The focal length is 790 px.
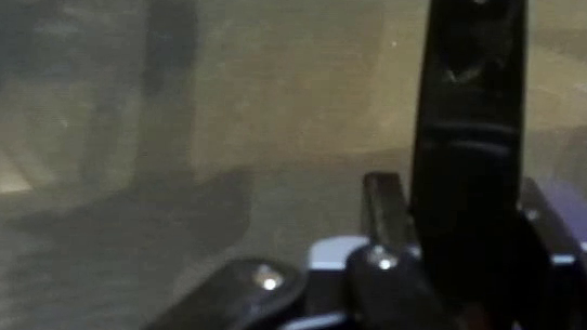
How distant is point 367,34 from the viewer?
0.223 m

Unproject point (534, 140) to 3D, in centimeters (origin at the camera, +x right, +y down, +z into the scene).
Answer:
(8.9, -0.9, 29.1)

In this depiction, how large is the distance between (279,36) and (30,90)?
2.55 inches

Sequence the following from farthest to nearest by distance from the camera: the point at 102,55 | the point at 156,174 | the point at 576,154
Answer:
the point at 576,154 > the point at 156,174 > the point at 102,55

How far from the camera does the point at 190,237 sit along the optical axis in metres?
0.215

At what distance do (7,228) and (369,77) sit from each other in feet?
0.350

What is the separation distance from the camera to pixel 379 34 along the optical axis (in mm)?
225

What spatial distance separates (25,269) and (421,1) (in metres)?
0.130

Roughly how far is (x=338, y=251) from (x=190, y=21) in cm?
7.5

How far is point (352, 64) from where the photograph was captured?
0.224 metres

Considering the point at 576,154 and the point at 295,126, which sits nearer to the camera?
the point at 295,126

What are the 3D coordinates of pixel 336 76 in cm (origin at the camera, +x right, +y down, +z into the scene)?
(1.2, -2.5, 22.2)

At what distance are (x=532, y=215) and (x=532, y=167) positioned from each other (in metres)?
0.151

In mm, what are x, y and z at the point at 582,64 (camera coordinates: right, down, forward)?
(106, -37, 289)

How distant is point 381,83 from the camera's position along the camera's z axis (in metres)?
0.234

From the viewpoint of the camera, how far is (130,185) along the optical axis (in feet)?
0.648

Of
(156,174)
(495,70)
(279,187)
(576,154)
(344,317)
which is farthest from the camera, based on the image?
(576,154)

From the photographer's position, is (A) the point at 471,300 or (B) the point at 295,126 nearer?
(A) the point at 471,300

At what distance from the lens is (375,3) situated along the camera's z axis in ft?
0.723

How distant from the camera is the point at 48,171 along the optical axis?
18.3cm

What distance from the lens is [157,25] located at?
0.184 meters

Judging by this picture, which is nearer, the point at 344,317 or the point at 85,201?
the point at 344,317

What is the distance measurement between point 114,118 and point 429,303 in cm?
10.3
